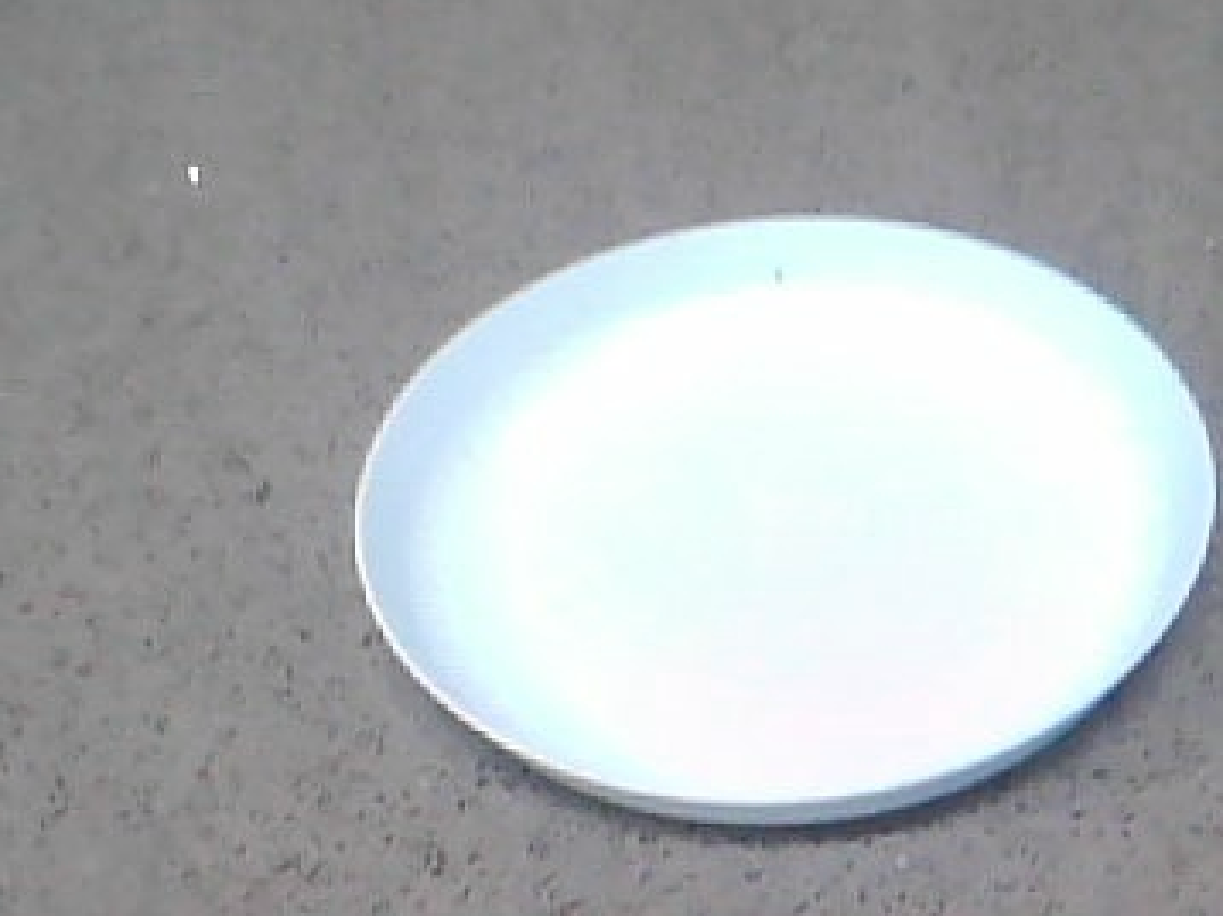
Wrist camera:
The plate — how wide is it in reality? 182mm.
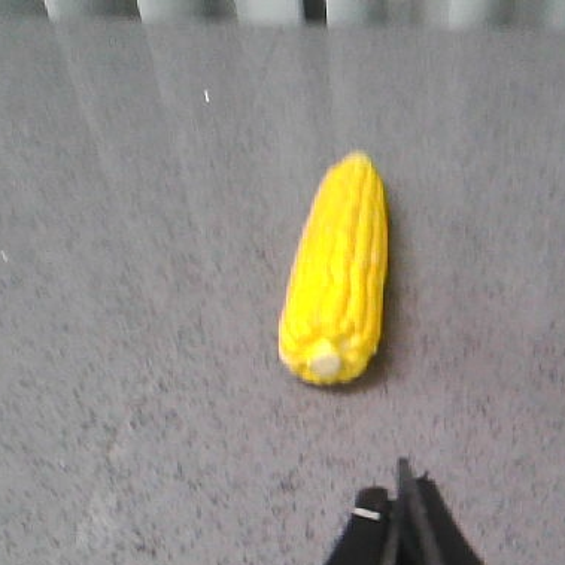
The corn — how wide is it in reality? 45mm.
